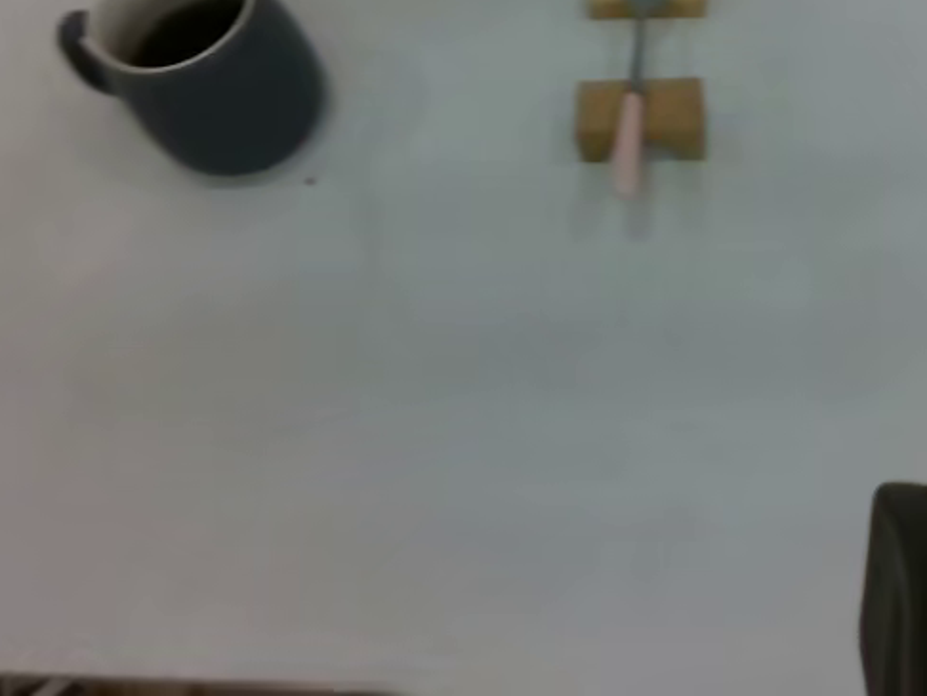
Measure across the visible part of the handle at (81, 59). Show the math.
Physical size ≈ 3.6 cm
Endpoints: (67, 13), (90, 86)
Size in pixels = √((90 − 67)² + (86 − 13)²) = 77 px
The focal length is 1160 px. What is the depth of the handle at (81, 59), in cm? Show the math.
Depth = focal length × physical size / size in pixels = 1160 × 3.6 / 77 = 54.2 cm
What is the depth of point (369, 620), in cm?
47.1
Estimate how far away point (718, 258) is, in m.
0.521
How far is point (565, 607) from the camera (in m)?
0.462
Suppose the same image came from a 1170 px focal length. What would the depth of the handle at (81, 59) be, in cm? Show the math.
Depth = focal length × physical size / size in pixels = 1170 × 3.6 / 77 = 54.7 cm
